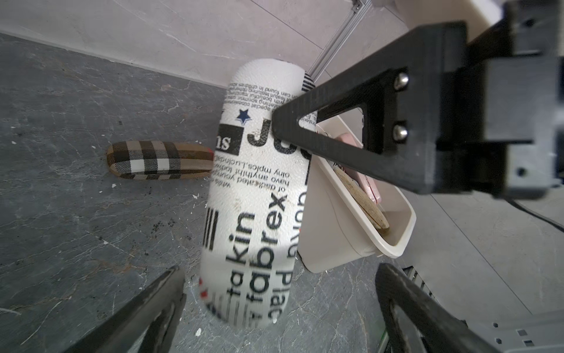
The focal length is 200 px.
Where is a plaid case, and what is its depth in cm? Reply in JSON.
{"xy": [138, 159], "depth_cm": 28.4}
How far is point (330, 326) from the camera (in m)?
0.347
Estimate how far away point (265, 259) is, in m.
0.112
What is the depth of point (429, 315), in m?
0.061
